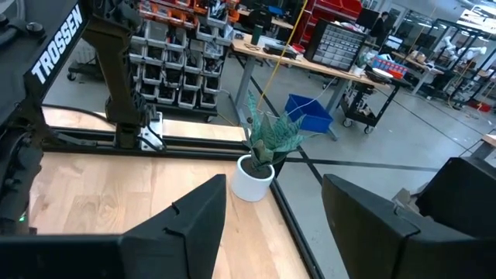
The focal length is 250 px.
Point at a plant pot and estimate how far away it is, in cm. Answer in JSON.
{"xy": [250, 187], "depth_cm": 58.8}
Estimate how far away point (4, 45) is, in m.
0.189
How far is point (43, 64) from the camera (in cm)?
20.8
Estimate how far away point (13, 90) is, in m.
0.177
